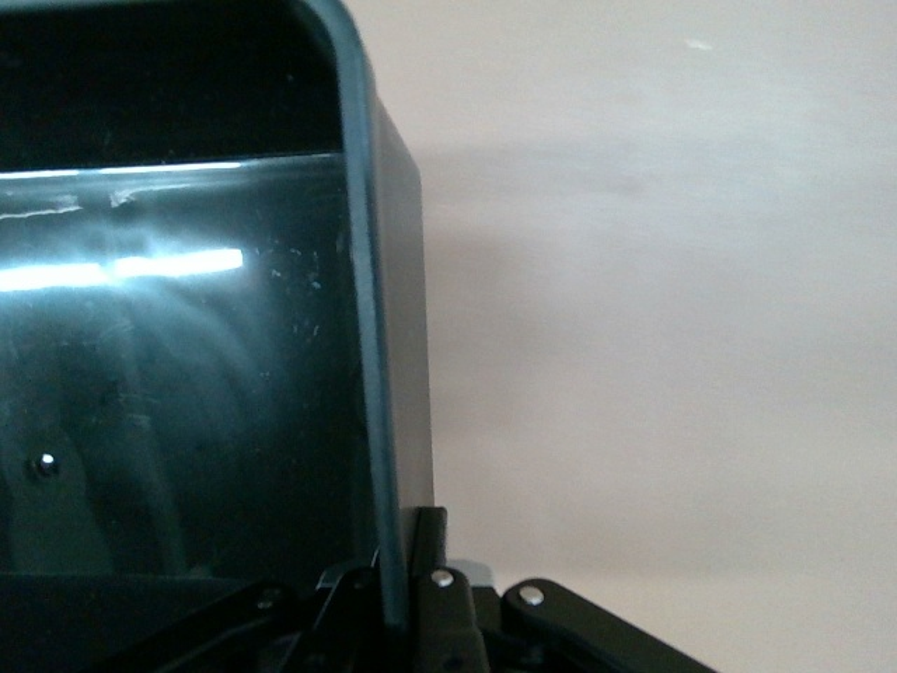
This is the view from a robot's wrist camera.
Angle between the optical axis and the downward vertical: 13 degrees
